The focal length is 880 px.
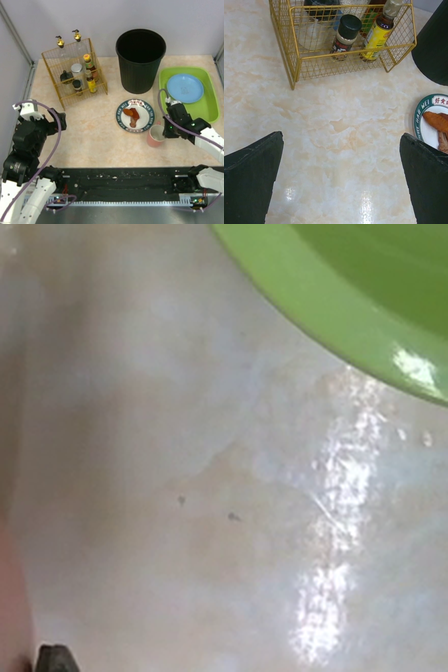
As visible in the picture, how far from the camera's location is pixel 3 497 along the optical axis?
0.208 metres

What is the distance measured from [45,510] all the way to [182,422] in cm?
3.9

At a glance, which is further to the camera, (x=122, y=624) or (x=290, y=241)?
(x=122, y=624)

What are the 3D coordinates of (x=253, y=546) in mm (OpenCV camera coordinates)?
(6, 24, 215)

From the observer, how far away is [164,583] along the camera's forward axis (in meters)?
0.216

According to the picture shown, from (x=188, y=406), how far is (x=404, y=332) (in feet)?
0.288

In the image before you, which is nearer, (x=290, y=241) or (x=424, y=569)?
(x=290, y=241)

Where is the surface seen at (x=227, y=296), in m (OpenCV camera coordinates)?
(0.000, -0.033, 0.202)

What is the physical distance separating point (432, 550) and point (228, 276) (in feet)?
0.261

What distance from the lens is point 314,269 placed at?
0.123 m

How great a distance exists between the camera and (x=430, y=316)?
0.136m

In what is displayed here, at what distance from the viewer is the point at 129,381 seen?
8.05 inches

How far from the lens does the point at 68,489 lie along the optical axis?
0.687 feet

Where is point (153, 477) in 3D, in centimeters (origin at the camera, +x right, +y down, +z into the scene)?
(-1.7, 0.7, 21.0)

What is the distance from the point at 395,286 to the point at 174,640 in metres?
0.110

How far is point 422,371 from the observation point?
126 millimetres

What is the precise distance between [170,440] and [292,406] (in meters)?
0.028

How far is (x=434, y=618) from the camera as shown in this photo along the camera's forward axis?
222 mm

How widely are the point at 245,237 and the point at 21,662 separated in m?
0.065

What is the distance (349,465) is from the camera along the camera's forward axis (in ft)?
0.696
